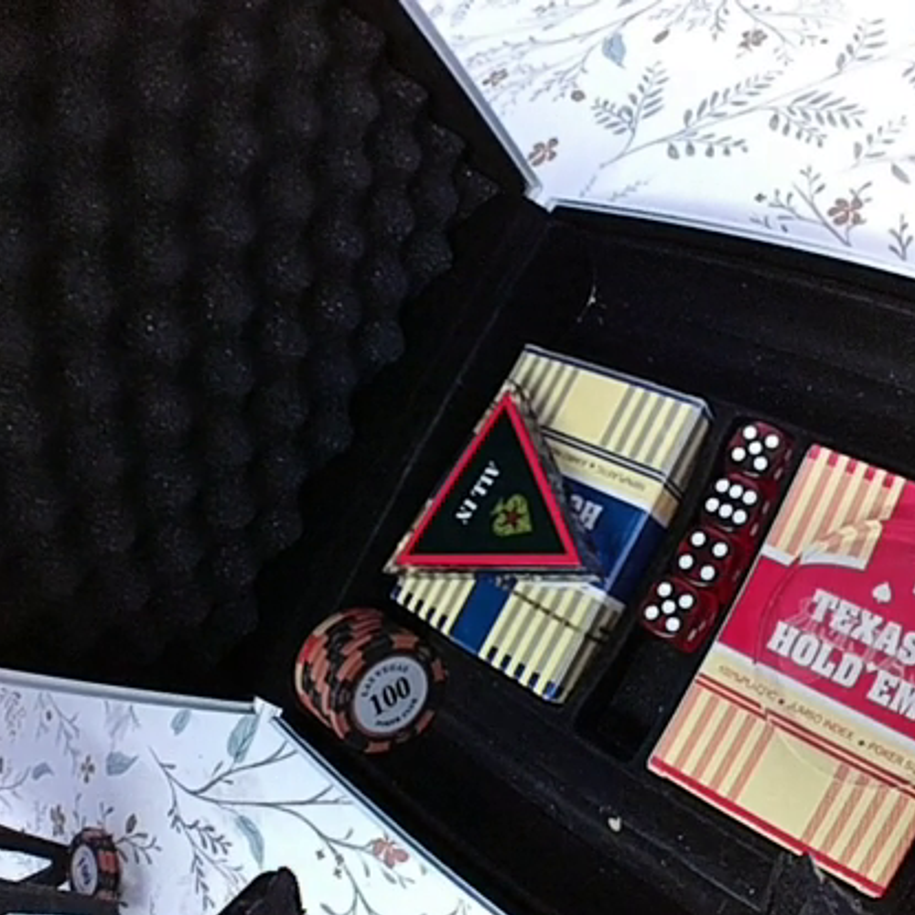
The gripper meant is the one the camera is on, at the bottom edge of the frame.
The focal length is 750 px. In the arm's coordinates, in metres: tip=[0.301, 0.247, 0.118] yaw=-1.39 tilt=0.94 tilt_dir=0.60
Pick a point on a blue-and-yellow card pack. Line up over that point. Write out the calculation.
Blue-and-yellow card pack: at (598, 563)
Where the gripper would land: (728, 856)
Error right in the image ≈ -0.022 m
Error up in the image ≈ 0.078 m
Image right, in the arm's axes = (cos(yaw), sin(yaw)) = (cos(-1.39), sin(-1.39)) = (0.180, -0.984)
Image up, in the arm's axes = (-sin(yaw), cos(yaw)) = (0.984, 0.180)
Move = error right * image right + error up * image up = -0.022 * (0.180, -0.984) + 0.078 * (0.984, 0.180) = (0.073, 0.036) m
New position = tip + move = (0.301, 0.247) + (0.073, 0.036) = (0.374, 0.283) m
Distance to move = sqrt(0.073^2 + 0.036^2) = 0.081 m
Lined up before the move (within 0.02 m)? 0.081 >= 0.02, so no
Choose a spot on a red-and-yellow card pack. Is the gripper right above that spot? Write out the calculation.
Red-and-yellow card pack: at (819, 730)
Where the gripper would land: (728, 856)
Error right in the image ≈ 0.028 m
Error up in the image ≈ 0.027 m
Image right, in the arm's axes = (cos(yaw), sin(yaw)) = (cos(-1.39), sin(-1.39)) = (0.180, -0.984)
Image up, in the arm's axes = (-sin(yaw), cos(yaw)) = (0.984, 0.180)
Move = error right * image right + error up * image up = 0.028 * (0.180, -0.984) + 0.027 * (0.984, 0.180) = (0.032, -0.023) m
New position = tip + move = (0.301, 0.247) + (0.032, -0.023) = (0.333, 0.224) m
Distance to move = sqrt(0.032^2 + (-0.023)^2) = 0.039 m
Lined up (within 0.02 m)? 0.039 >= 0.02, so no
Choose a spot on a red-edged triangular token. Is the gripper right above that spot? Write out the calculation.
Red-edged triangular token: at (488, 503)
Where the gripper would land: (728, 856)
Error right in the image ≈ -0.051 m
Error up in the image ≈ 0.099 m
Image right, in the arm's axes = (cos(yaw), sin(yaw)) = (cos(-1.39), sin(-1.39)) = (0.180, -0.984)
Image up, in the arm's axes = (-sin(yaw), cos(yaw)) = (0.984, 0.180)
Move = error right * image right + error up * image up = -0.051 * (0.180, -0.984) + 0.099 * (0.984, 0.180) = (0.088, 0.068) m
New position = tip + move = (0.301, 0.247) + (0.088, 0.068) = (0.389, 0.315) m
Distance to move = sqrt(0.088^2 + 0.068^2) = 0.111 m
Lined up (within 0.02 m)? 0.111 >= 0.02, so no
